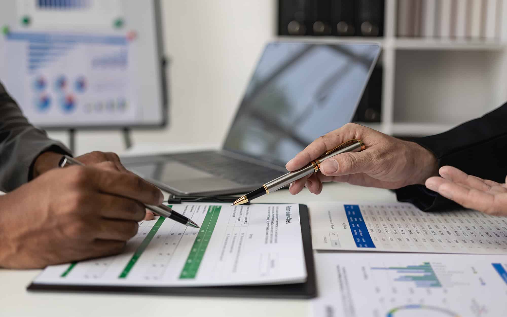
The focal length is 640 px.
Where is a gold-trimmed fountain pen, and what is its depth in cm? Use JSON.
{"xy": [300, 172], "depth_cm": 64.7}
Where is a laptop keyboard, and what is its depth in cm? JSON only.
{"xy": [228, 167], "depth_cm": 85.9}
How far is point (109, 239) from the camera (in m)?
0.535
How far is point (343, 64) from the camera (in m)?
0.866
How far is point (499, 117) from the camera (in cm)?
71.2
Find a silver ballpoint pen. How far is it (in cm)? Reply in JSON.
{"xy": [152, 208], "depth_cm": 56.5}
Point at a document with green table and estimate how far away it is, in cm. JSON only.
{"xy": [199, 250], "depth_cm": 55.2}
